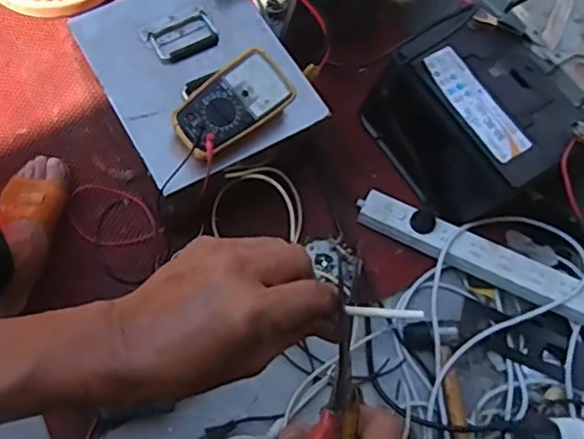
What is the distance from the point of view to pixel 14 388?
1.037 ft

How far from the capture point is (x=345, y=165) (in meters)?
1.027

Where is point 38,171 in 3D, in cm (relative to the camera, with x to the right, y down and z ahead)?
(-39.5, -7.4, 86.1)

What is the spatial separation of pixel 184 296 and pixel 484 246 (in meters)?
0.712

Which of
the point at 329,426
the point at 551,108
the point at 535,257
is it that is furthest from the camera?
the point at 535,257

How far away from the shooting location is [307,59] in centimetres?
94.3

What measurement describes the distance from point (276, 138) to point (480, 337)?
1.321ft

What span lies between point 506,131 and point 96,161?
0.589 meters

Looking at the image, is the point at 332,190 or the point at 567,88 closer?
the point at 567,88

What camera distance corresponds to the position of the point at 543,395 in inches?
37.42

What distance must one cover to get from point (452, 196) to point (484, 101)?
0.169 meters

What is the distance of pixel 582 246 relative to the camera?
98.1cm

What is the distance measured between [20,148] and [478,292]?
2.493 ft

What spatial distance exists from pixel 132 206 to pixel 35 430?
343 mm

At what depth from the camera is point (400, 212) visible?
95.5 centimetres

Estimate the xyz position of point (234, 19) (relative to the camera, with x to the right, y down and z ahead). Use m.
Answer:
(-0.088, -0.300, 0.860)

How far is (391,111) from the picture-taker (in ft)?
2.957

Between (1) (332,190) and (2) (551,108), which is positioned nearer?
(2) (551,108)

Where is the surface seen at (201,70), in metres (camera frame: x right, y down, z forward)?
(-0.131, -0.214, 0.820)

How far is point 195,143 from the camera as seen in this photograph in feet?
2.398

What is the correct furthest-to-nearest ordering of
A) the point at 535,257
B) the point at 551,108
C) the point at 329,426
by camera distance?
the point at 535,257
the point at 551,108
the point at 329,426

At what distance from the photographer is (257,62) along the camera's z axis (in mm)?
782

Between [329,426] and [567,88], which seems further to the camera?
[567,88]
